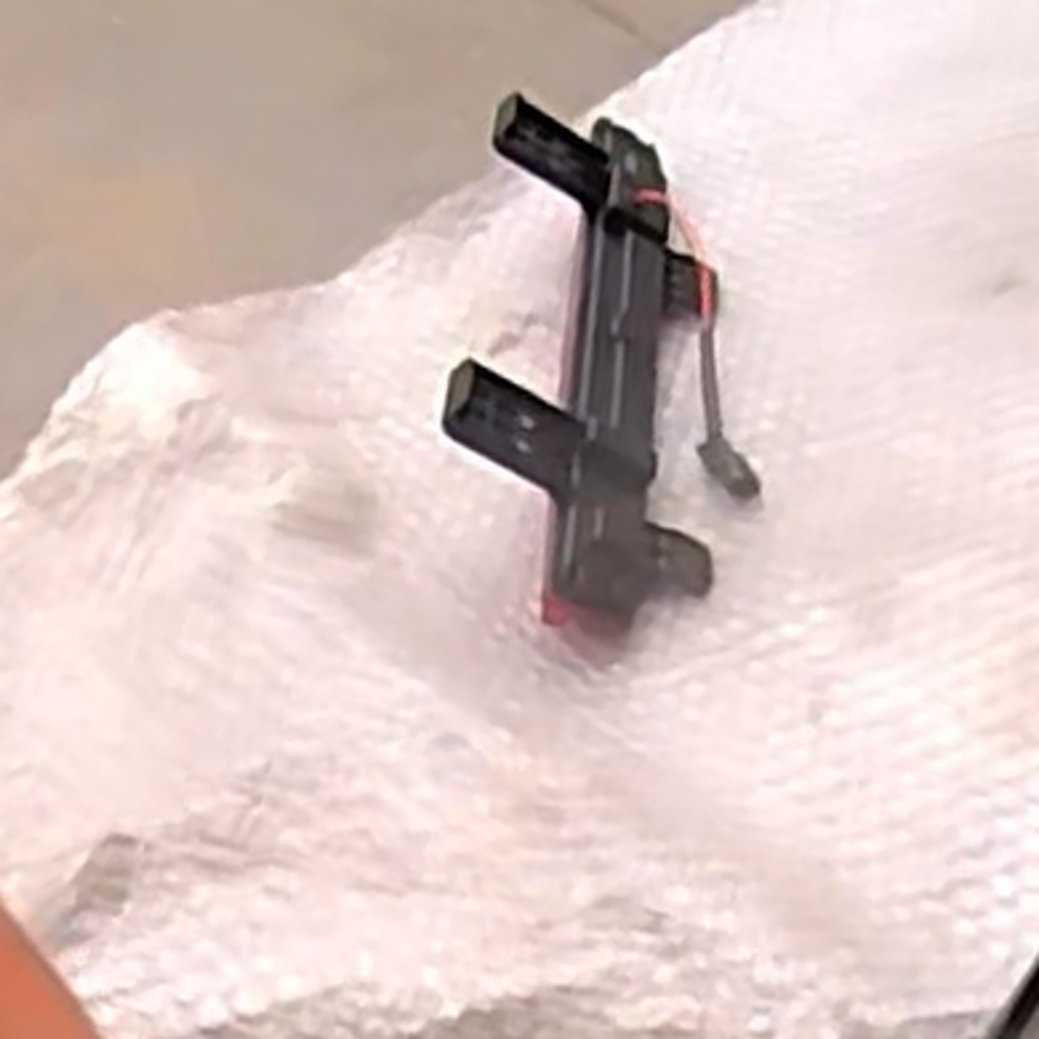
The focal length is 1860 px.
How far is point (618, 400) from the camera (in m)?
0.739
